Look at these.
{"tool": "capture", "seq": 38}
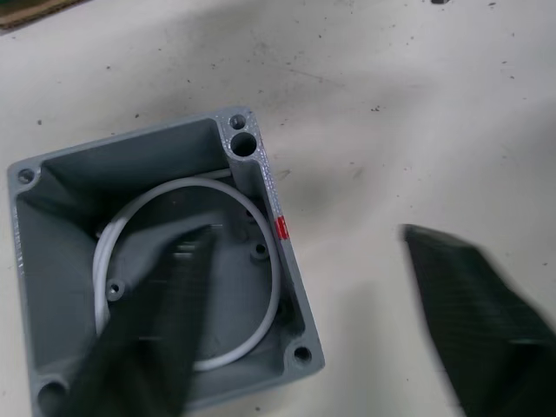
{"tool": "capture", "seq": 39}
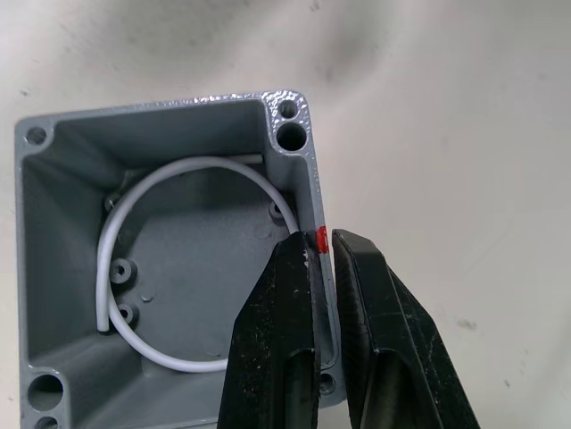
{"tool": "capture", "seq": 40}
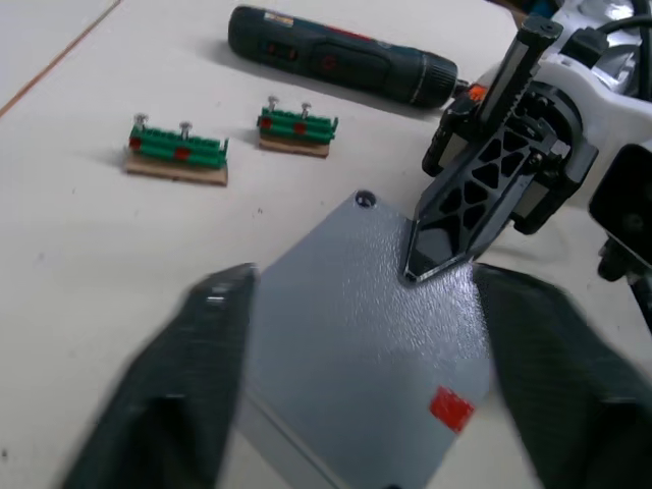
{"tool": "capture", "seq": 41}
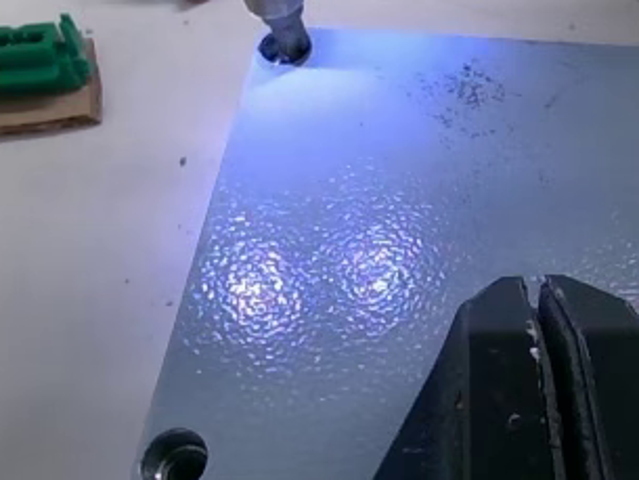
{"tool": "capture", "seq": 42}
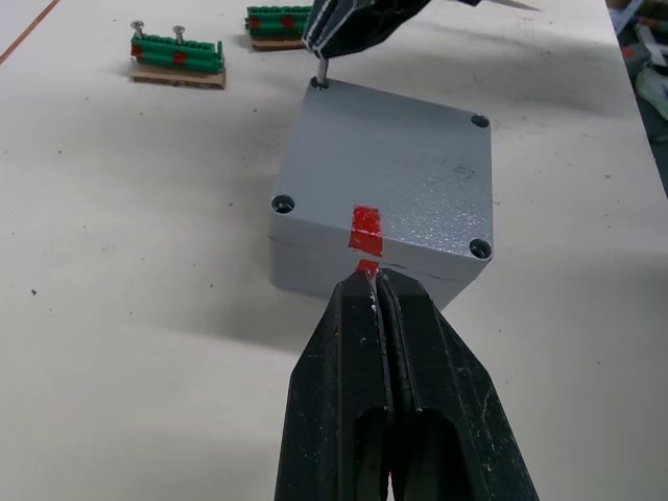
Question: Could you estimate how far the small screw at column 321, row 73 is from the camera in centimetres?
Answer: 15.8

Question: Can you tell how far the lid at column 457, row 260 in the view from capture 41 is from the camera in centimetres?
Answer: 10.8

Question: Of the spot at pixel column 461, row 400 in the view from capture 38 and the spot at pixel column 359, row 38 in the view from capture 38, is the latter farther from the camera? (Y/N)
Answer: Y

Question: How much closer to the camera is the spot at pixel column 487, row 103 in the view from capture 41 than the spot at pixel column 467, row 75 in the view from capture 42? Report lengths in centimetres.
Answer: 14.7

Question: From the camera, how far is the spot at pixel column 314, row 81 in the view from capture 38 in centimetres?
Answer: 14.8

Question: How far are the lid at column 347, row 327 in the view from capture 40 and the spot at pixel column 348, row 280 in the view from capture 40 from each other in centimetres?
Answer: 1.5

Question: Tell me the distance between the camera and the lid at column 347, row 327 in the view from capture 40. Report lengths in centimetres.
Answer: 11.4

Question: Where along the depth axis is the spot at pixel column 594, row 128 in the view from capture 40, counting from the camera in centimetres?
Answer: 16.1

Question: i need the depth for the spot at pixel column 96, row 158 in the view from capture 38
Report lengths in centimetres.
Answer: 9.4

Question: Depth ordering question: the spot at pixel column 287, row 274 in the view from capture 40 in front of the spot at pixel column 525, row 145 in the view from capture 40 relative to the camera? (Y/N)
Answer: Y

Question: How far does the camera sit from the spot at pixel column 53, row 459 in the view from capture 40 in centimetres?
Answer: 12.6

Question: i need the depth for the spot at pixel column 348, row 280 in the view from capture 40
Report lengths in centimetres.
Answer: 12.3

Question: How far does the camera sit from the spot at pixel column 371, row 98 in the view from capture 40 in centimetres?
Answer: 30.5

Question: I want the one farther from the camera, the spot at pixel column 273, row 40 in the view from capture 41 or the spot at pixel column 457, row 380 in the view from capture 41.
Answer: spot at pixel column 273, row 40 in the view from capture 41

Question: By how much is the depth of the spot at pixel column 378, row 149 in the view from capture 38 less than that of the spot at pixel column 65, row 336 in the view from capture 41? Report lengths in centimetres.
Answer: 3.0

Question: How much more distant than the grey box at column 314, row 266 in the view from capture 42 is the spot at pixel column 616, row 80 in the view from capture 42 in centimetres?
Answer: 13.9

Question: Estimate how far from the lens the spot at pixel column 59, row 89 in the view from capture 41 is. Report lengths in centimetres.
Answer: 19.9

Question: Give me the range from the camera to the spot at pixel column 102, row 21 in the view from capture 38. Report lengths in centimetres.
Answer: 15.3

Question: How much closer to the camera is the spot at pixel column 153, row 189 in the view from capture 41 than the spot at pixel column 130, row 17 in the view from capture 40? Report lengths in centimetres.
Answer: 9.8

